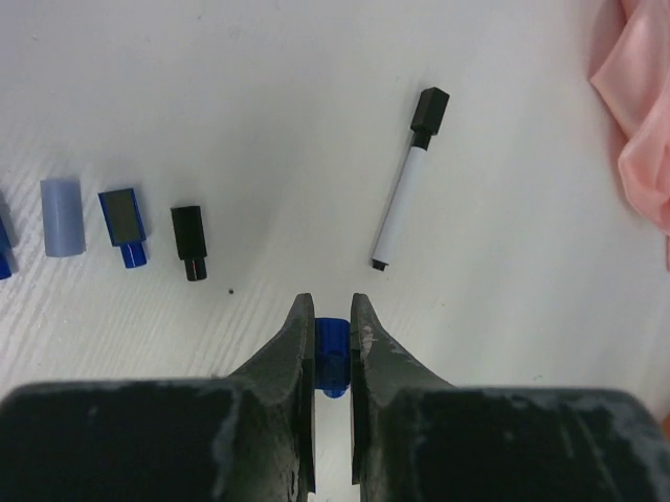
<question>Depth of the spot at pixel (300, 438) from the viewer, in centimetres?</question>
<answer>6.7cm</answer>
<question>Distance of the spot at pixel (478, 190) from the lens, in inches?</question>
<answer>10.1in</answer>
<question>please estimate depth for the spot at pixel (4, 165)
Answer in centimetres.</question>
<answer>15.4cm</answer>
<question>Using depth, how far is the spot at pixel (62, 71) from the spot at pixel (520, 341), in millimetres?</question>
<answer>304mm</answer>
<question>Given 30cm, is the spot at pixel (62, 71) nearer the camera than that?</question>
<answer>yes</answer>
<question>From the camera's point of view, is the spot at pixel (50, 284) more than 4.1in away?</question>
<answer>yes</answer>
